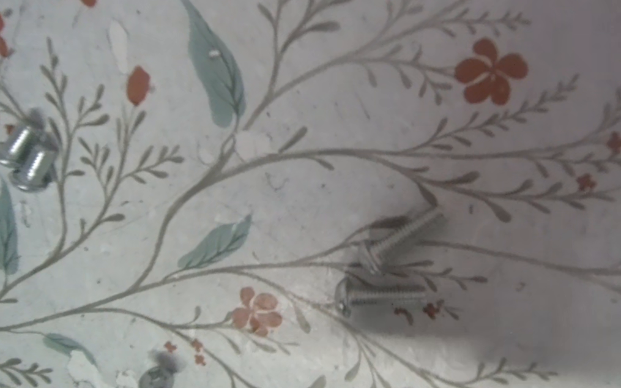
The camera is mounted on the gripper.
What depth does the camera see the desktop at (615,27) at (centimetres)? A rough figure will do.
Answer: 8 centimetres
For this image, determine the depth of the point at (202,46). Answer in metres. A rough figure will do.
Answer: 0.11 metres
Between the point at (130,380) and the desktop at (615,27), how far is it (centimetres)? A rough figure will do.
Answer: 17 centimetres
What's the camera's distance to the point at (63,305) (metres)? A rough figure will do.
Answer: 0.15 metres
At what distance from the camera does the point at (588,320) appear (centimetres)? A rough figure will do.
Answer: 9 centimetres
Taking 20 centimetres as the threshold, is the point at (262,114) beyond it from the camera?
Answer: no
